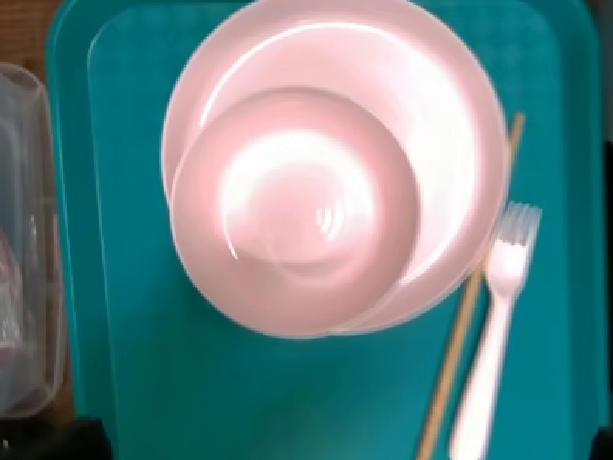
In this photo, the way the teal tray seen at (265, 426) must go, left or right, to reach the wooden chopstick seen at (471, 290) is right.
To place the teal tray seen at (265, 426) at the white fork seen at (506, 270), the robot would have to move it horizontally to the right in the image.
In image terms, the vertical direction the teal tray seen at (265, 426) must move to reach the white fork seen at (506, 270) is up.
